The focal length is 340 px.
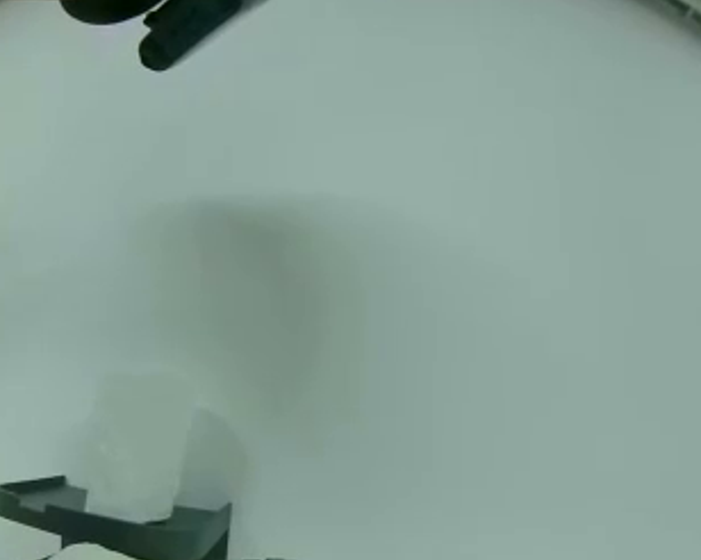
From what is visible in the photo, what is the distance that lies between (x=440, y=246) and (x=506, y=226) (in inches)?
3.26

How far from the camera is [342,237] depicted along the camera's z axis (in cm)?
33.8

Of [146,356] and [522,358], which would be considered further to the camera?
[522,358]

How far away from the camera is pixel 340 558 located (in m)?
0.216

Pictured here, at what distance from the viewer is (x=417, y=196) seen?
0.370 m

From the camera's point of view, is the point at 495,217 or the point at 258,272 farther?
the point at 495,217

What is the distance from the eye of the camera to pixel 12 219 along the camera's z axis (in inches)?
12.53

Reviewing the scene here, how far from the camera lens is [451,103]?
0.446 m

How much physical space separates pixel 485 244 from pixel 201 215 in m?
0.281

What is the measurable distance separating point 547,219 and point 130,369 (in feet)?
1.485

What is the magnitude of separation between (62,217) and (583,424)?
589 mm

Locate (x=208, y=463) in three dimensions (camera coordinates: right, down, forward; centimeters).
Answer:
(-11.3, 14.6, 23.5)

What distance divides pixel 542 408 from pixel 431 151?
28.5cm

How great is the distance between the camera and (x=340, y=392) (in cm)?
27.5

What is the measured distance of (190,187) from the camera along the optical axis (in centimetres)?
34.8

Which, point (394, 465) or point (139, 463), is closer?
point (139, 463)

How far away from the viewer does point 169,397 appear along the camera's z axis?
196 mm

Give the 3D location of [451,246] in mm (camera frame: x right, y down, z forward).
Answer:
(97, -33, 350)

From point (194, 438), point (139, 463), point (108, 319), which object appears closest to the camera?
point (139, 463)

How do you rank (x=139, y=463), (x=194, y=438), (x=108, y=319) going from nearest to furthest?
(x=139, y=463), (x=194, y=438), (x=108, y=319)

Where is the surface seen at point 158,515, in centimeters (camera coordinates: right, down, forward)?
(-12.0, 14.7, 16.0)

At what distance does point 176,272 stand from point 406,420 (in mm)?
249

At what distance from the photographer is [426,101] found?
0.442 m
